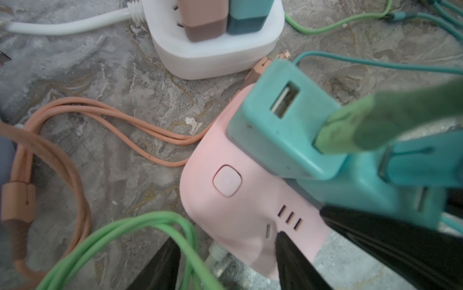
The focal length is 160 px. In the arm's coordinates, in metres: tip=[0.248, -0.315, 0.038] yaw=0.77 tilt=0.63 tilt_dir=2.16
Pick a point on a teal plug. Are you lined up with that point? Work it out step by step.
Teal plug: at (275, 125)
Where the gripper would land, going straight down: (225, 241)
Gap right in the picture: about 0.011 m
Gap up in the picture: about 0.052 m
Picture right, in the arm's axes = (cos(yaw), sin(yaw)) = (cos(0.77), sin(0.77)) = (0.718, 0.696)
Picture up, in the arm's axes = (-sin(yaw), cos(yaw)) = (-0.696, 0.718)
Move = gap right * picture right + gap up * picture up = 0.011 * (0.718, 0.696) + 0.052 * (-0.696, 0.718) = (-0.028, 0.045) m
Target = tip + move = (0.248, -0.315) + (-0.028, 0.045) = (0.220, -0.270) m
Length of the move = sqrt((-0.028)^2 + 0.045^2) = 0.053 m
Lined up (within 0.02 m)? 0.053 >= 0.02, so no
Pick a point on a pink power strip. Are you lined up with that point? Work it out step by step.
Pink power strip: at (243, 204)
Where the gripper would land, going straight down: (225, 241)
Gap right in the picture: about 0.010 m
Gap up in the picture: about 0.019 m
Picture right, in the arm's axes = (cos(yaw), sin(yaw)) = (cos(0.77), sin(0.77)) = (0.718, 0.696)
Picture up, in the arm's axes = (-sin(yaw), cos(yaw)) = (-0.696, 0.718)
Move = gap right * picture right + gap up * picture up = 0.010 * (0.718, 0.696) + 0.019 * (-0.696, 0.718) = (-0.006, 0.021) m
Target = tip + move = (0.248, -0.315) + (-0.006, 0.021) = (0.242, -0.294) m
Length of the move = sqrt((-0.006)^2 + 0.021^2) = 0.022 m
Lined up (within 0.02 m)? 0.022 >= 0.02, so no
